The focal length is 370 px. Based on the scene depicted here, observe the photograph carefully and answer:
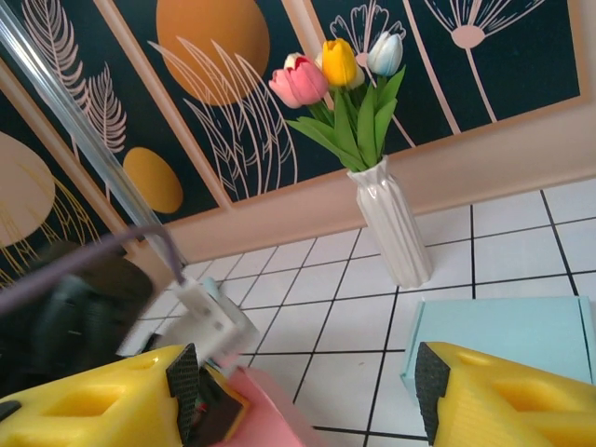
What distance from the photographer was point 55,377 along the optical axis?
0.669 feet

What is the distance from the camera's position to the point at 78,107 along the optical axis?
2.822 ft

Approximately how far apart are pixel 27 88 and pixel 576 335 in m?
1.048

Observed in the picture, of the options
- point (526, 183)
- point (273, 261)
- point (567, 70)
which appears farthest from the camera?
point (273, 261)

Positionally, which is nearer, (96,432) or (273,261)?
(96,432)

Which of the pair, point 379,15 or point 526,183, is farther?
point 526,183

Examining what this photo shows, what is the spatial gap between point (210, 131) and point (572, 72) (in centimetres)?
61.7

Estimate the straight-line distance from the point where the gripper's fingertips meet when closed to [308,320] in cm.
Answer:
46.7

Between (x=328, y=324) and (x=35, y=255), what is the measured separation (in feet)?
2.082

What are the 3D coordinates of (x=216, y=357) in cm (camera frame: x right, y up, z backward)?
(-6.2, -9.9, -27.9)

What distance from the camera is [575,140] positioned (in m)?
0.535

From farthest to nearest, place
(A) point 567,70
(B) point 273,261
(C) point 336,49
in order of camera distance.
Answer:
(B) point 273,261
(A) point 567,70
(C) point 336,49

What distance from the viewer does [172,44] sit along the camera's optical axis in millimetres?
688

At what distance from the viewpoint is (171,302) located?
0.823 meters

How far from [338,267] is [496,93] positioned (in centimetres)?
36.3

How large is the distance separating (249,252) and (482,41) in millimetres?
603

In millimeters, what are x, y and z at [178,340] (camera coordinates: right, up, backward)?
(-93, -88, -285)

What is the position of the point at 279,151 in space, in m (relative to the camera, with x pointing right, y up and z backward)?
(-0.036, 0.151, -0.733)

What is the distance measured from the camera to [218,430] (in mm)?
305

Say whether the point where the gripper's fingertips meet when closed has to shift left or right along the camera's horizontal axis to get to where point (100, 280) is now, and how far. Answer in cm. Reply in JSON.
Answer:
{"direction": "left", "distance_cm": 11.5}

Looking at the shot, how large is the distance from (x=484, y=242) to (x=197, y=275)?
631 millimetres

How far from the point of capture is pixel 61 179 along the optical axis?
82.7 centimetres

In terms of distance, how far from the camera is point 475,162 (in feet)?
1.979

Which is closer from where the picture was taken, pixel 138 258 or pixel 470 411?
pixel 470 411

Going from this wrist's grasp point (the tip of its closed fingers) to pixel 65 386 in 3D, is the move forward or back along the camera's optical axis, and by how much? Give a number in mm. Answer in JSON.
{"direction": "back", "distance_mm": 24}

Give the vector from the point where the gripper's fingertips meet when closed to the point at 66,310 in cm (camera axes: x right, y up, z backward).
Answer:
(-12.9, -1.1, -10.7)

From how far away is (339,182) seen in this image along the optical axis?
72.0cm
